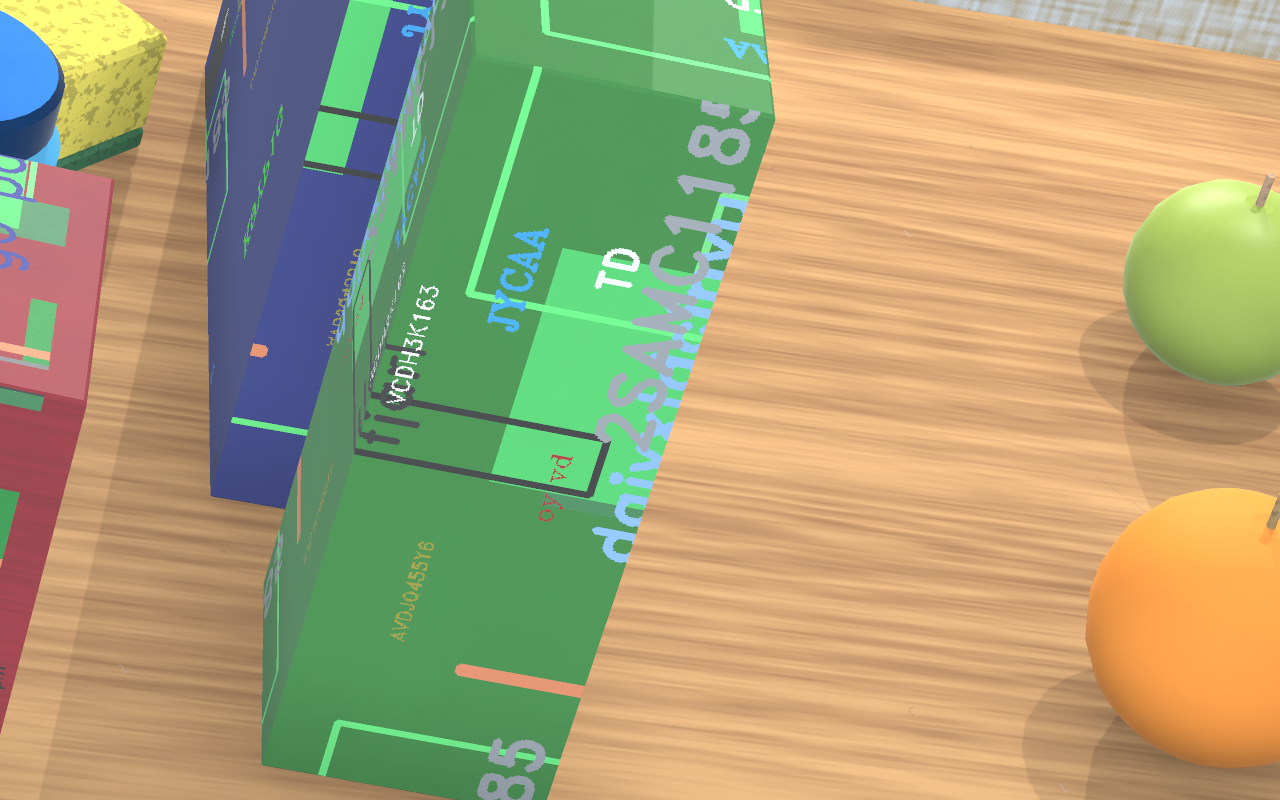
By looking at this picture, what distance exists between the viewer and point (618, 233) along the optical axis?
130.2 cm

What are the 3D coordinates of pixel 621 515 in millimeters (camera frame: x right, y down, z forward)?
(-4, 27, 1350)

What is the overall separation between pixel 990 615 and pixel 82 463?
0.24m

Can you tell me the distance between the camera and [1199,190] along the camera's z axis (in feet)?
5.33

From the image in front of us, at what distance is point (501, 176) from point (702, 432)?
0.27m

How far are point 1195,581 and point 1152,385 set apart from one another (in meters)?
0.19

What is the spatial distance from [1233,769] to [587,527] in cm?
23.0

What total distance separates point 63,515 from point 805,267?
27.5 cm

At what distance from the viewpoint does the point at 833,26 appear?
5.731ft

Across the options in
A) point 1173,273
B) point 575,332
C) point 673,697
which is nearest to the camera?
point 575,332

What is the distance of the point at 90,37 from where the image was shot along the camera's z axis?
5.119 feet

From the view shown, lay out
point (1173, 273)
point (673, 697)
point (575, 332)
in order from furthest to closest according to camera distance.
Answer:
point (1173, 273), point (673, 697), point (575, 332)

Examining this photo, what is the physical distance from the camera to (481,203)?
1296 mm

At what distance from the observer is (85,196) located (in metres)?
1.26

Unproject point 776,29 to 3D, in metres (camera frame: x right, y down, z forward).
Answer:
(0.041, -0.112, 1.736)

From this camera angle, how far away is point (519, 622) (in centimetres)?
136.7

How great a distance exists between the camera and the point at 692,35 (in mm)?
1305

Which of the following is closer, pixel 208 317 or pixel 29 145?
pixel 29 145

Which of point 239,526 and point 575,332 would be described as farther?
point 239,526

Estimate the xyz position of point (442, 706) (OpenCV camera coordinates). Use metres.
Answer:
(-0.048, 0.074, 1.381)

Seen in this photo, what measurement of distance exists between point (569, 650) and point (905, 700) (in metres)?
0.14

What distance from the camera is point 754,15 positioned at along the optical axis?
1.32 meters

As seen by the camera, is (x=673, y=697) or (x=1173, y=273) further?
(x=1173, y=273)
